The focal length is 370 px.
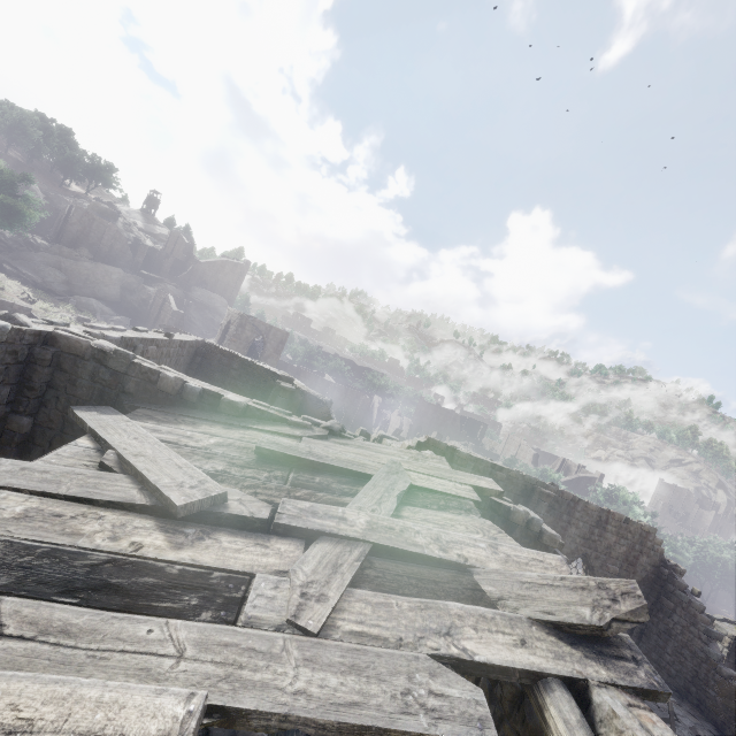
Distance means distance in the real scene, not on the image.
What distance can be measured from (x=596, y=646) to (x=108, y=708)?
15.3ft

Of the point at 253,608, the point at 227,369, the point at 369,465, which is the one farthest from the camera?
the point at 227,369

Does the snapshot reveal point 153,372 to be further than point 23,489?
Yes

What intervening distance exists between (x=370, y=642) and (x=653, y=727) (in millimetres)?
2667

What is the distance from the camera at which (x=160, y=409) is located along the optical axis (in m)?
7.93

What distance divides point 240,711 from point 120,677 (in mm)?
943

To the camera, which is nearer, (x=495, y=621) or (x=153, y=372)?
(x=495, y=621)

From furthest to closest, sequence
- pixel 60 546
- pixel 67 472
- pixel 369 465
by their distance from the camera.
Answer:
pixel 369 465
pixel 67 472
pixel 60 546

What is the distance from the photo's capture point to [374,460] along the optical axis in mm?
7711

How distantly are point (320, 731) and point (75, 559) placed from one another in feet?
9.52

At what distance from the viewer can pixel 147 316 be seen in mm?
59062

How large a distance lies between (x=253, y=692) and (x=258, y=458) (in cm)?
421

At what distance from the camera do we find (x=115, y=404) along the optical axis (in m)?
8.09

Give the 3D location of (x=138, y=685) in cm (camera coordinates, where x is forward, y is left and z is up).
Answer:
(258, 161, -223)

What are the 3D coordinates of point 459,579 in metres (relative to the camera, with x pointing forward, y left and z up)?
(4.79, -1.19, -2.74)

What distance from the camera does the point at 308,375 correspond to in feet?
184

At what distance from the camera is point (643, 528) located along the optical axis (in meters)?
21.1

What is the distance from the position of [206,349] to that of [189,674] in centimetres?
1609

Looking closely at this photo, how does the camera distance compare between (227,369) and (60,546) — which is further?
(227,369)

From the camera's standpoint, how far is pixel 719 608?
70.6 meters

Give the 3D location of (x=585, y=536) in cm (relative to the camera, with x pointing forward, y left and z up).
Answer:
(2069, -1225, -947)

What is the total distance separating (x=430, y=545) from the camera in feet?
16.9

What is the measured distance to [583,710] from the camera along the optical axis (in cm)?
363
